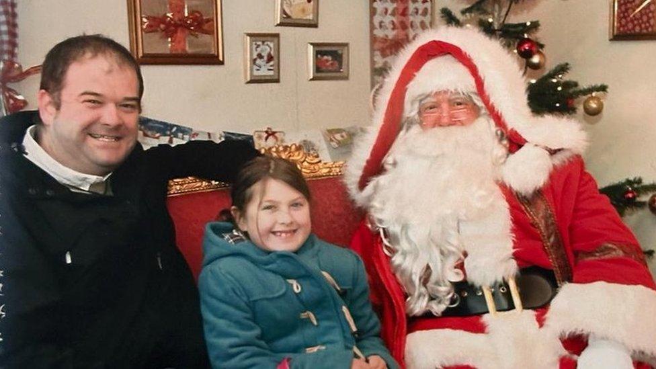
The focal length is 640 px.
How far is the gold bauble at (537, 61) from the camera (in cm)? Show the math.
Edges: (526, 61), (546, 61)
Physical span: about 9.1 cm
Span in pixels = 546 - 526 = 20 px
Distance = focal length * physical span / span in pixels = 640 * 9.1 / 20 = 291.2 cm
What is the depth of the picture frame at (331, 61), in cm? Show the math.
Edges: (309, 60), (349, 60)
Physical span: about 19.0 cm
Span in pixels = 349 - 309 = 40 px
Distance = focal length * physical span / span in pixels = 640 * 19.0 / 40 = 304.0 cm
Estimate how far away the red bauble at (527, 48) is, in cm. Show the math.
Edges: (516, 48), (539, 48)
Physical span: about 10.8 cm
Span in pixels = 539 - 516 = 23 px
Distance = focal length * physical span / span in pixels = 640 * 10.8 / 23 = 300.5 cm
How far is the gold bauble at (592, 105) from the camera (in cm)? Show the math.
Edges: (593, 95), (593, 116)
Physical span: about 9.9 cm
Span in pixels = 116 - 95 = 21 px
Distance = focal length * physical span / span in pixels = 640 * 9.9 / 21 = 301.7 cm
